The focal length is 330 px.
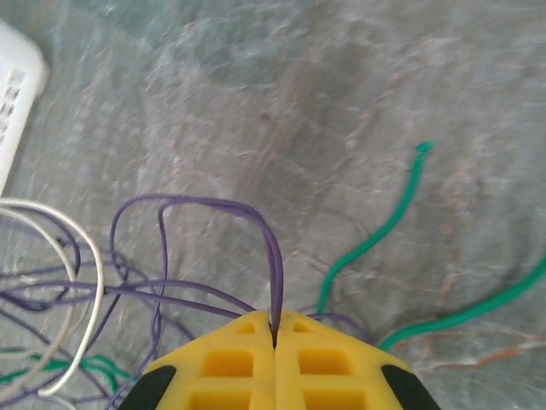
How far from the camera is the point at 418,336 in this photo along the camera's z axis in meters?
0.12

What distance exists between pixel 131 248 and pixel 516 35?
0.19 metres

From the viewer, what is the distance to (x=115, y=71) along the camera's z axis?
0.19m

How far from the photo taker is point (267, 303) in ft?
0.47

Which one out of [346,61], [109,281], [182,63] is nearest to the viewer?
[346,61]

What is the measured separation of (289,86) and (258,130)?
0.02 meters

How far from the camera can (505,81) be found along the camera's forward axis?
0.11 metres

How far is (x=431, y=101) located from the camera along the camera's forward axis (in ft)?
0.38

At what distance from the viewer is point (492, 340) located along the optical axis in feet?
0.35

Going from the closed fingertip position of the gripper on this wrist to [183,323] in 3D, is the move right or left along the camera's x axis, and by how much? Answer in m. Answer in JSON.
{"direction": "left", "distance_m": 0.046}

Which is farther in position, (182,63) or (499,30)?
(182,63)

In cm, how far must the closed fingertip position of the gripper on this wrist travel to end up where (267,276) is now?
5.0

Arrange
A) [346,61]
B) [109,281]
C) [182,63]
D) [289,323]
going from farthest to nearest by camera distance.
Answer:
1. [109,281]
2. [182,63]
3. [346,61]
4. [289,323]

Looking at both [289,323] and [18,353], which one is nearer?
[289,323]

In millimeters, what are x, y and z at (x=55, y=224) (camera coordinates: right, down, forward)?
(-141, 14, 212)

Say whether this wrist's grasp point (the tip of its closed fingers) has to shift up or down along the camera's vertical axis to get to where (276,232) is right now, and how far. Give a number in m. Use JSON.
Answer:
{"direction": "up", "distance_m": 0.022}

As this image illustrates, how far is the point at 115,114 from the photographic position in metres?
0.19

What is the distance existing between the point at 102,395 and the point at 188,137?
0.15 meters

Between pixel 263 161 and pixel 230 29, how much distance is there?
6.5cm

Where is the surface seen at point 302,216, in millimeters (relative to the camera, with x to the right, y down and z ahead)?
(11, 6, 136)

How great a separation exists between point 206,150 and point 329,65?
68mm

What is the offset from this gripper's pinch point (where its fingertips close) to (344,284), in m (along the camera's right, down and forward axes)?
(0.026, -0.004, 0.034)

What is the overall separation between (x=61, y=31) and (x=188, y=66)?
4.47 inches

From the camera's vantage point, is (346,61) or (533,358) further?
(346,61)

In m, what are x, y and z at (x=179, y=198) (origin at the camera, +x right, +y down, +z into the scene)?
(-0.048, -0.002, 0.165)

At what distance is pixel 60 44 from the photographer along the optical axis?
0.21 metres

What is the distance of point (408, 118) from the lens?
0.389ft
